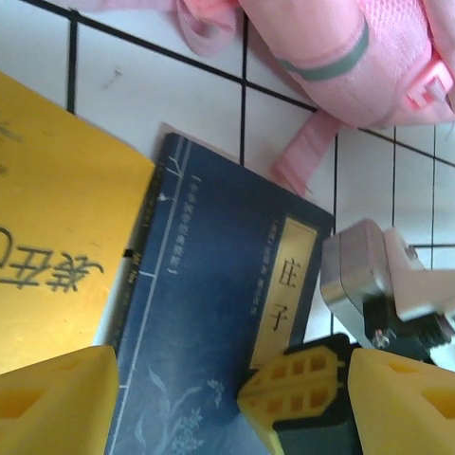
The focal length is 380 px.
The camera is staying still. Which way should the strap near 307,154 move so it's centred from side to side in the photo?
left
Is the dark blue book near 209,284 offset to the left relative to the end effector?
yes
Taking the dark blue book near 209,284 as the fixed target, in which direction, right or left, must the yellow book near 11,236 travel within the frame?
right
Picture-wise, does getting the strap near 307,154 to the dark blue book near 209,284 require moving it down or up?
down
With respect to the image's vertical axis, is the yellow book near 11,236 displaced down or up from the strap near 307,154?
down
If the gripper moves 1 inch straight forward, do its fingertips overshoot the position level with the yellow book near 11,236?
no
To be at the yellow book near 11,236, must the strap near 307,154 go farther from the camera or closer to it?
closer
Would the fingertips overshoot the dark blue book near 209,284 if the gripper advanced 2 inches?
no
